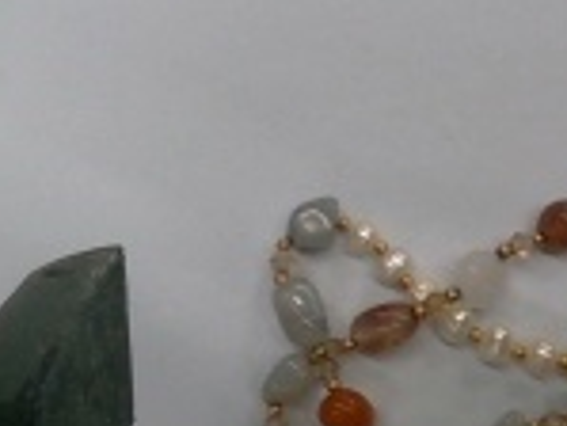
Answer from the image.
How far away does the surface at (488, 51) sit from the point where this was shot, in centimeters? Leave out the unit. 13.7
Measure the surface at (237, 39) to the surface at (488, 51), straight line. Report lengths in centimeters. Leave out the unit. 4.3
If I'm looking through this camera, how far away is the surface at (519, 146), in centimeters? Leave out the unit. 13.4
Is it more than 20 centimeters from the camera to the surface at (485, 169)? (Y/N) N
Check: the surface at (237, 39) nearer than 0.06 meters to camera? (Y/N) N
